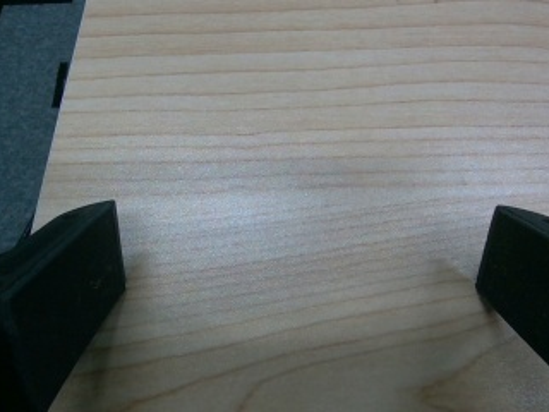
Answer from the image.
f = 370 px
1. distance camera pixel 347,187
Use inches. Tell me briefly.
The camera is separated from pixel 347,187 by 4.4 in.
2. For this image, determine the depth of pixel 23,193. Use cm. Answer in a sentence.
From the viewpoint of this photo, pixel 23,193 is 85.2 cm away.
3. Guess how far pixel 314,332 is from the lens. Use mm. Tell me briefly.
In camera coordinates, pixel 314,332 has a depth of 95 mm.
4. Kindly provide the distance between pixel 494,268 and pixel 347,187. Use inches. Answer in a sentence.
Measured point to point, pixel 494,268 and pixel 347,187 are 1.8 in apart.
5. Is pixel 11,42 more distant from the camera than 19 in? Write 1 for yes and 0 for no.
1
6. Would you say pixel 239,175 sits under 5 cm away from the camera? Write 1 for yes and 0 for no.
0
